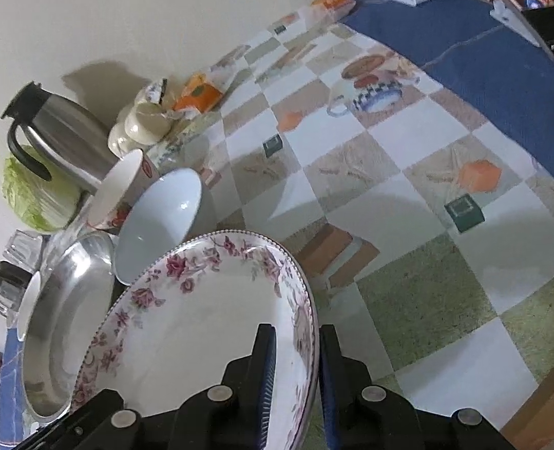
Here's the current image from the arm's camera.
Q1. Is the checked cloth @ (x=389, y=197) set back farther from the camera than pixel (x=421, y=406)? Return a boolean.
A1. True

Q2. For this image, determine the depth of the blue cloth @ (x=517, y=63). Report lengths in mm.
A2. 202mm.

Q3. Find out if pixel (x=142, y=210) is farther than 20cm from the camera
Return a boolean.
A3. True

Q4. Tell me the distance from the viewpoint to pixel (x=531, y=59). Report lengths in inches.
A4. 7.7in.

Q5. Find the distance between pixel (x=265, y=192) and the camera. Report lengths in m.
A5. 0.280m.

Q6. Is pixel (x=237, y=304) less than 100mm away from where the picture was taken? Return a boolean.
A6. False

